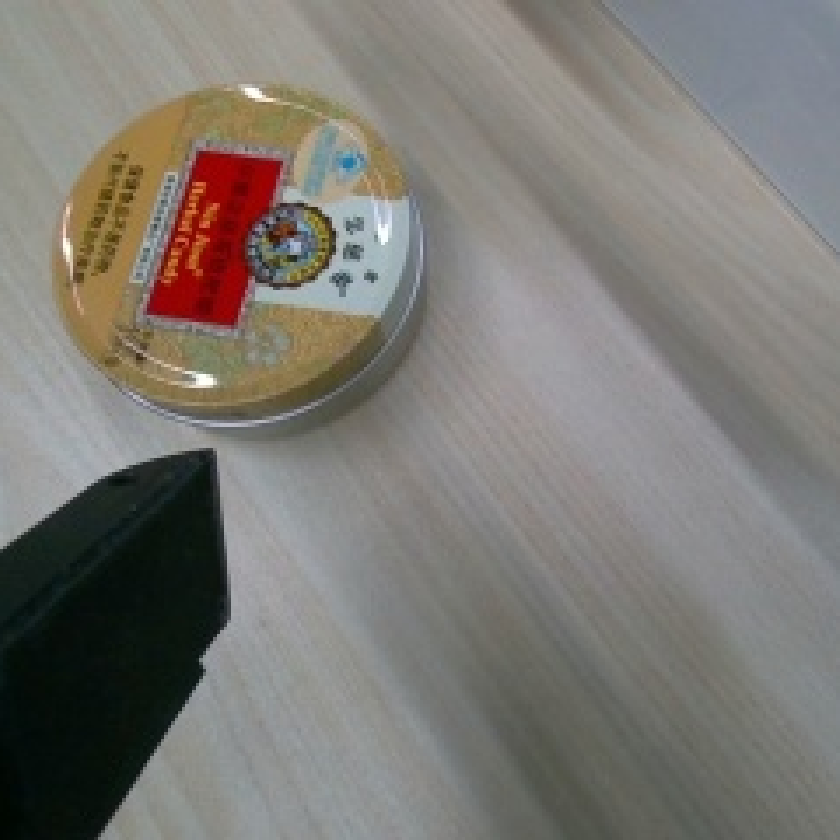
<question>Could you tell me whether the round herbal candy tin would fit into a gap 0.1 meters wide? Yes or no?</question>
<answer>yes</answer>
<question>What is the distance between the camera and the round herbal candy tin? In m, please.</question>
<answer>around 0.145 meters</answer>
